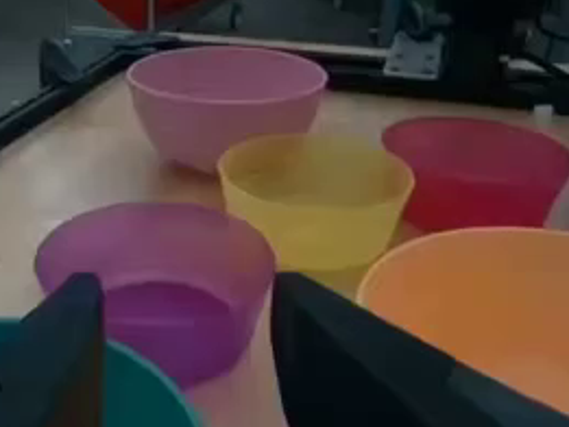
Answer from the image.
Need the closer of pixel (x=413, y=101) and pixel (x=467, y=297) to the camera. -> Pixel (x=467, y=297) is in front.
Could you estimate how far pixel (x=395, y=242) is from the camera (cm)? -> 47.2 centimeters, roughly.
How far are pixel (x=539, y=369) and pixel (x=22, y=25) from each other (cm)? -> It comes to 400.6 centimeters.
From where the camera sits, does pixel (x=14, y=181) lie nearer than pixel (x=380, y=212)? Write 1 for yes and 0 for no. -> 0
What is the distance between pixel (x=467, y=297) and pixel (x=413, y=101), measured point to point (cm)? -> About 40.4 centimeters apart.
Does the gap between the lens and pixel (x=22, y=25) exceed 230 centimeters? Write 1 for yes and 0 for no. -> 1
